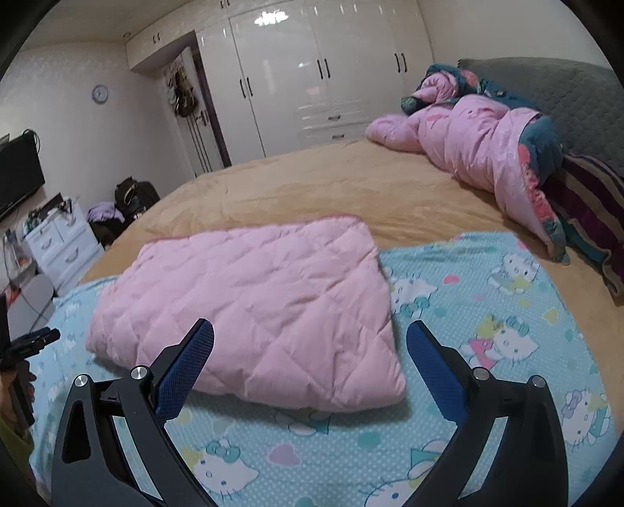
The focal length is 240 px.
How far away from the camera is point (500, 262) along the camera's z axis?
32.7cm

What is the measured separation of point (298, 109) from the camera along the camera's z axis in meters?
2.059

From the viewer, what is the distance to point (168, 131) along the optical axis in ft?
8.387

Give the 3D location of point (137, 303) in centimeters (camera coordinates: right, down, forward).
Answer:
(-26.3, 7.0, 29.0)

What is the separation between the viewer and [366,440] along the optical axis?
0.186 meters

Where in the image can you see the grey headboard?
(566, 94)

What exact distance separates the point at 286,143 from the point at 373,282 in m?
2.352

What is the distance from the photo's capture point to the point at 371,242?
1.115 ft

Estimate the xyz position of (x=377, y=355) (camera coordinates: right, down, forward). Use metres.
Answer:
(0.063, 0.092, 0.207)

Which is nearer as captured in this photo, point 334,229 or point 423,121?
point 334,229

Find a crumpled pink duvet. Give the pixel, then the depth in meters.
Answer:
(480, 144), 0.451 meters

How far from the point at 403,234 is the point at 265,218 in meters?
0.373

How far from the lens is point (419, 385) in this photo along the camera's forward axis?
0.718ft

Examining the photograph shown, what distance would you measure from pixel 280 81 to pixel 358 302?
2427 millimetres

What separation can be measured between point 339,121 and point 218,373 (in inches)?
96.15

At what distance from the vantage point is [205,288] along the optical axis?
0.288m

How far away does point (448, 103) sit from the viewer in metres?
0.775

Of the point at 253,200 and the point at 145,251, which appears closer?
the point at 145,251

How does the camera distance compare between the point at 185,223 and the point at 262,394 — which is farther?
the point at 185,223
